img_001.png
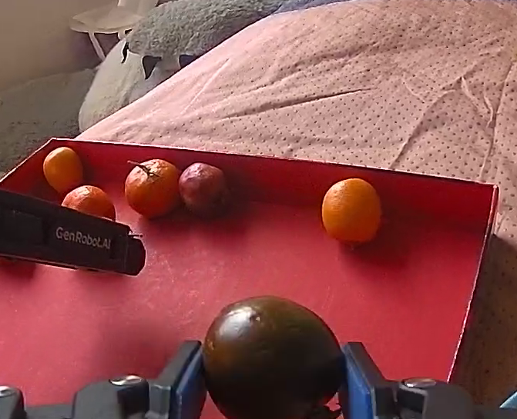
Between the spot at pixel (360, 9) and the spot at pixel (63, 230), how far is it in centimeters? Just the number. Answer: 46.5
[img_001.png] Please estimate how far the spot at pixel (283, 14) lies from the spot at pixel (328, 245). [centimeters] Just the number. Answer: 42.2
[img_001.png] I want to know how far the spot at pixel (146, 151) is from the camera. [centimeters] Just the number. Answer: 40.0
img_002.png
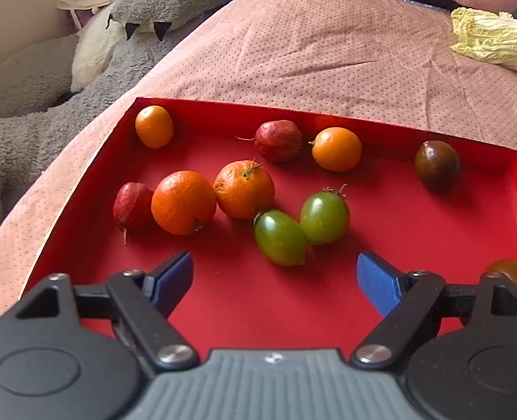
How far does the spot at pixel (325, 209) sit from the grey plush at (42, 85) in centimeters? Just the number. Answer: 86.6
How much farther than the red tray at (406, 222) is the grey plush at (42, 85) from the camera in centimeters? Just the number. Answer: 49.5
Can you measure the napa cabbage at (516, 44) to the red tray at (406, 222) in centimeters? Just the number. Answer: 32.9
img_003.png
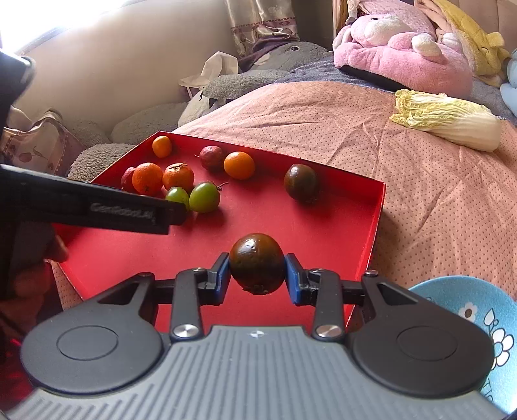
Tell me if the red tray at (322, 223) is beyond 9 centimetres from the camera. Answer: Yes
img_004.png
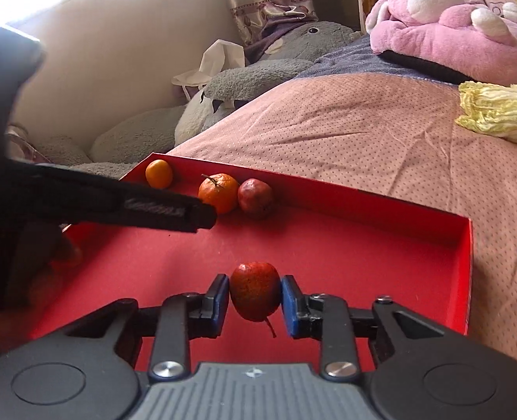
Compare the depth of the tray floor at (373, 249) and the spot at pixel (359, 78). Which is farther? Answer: spot at pixel (359, 78)
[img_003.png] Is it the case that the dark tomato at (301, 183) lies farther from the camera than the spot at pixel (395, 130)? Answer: No
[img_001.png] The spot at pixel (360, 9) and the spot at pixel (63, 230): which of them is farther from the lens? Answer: spot at pixel (360, 9)
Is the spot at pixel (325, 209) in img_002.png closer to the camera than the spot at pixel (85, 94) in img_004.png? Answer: Yes
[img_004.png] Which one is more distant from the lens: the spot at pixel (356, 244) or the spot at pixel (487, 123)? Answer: spot at pixel (487, 123)
